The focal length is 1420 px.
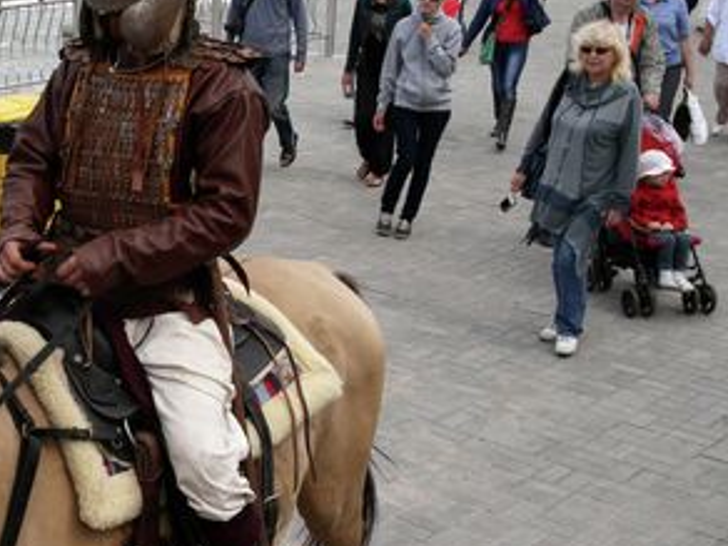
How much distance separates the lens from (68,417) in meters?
3.76

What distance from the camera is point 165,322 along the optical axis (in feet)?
13.5

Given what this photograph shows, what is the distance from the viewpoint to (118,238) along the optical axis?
12.5ft

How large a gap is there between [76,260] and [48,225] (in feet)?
1.84

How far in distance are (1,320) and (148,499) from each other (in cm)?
66

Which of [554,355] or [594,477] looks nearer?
[594,477]

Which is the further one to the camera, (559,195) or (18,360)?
(559,195)

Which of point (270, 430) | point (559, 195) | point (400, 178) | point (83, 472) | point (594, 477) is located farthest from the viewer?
point (400, 178)

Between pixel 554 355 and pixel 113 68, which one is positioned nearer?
pixel 113 68

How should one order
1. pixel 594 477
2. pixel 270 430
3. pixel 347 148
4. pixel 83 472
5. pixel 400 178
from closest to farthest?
pixel 83 472 < pixel 270 430 < pixel 594 477 < pixel 400 178 < pixel 347 148

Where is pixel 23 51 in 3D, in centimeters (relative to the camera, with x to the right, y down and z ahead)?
(-369, -241, 1531)

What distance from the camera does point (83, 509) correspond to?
368 centimetres

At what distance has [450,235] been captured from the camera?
38.7 feet

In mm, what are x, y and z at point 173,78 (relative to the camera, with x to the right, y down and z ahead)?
(-534, -544, 3970)

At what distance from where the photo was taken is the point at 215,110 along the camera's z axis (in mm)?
3956

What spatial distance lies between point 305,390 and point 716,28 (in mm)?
11612

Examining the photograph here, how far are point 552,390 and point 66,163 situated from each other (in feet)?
16.9

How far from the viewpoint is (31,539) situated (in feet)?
11.7

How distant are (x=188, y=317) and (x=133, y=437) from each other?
426 mm

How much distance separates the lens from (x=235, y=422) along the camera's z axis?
4.10 m

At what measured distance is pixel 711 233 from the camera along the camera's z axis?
12195mm

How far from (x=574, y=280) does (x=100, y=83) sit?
18.4ft

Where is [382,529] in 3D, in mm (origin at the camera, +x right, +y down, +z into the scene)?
(90, 1247, 6880)
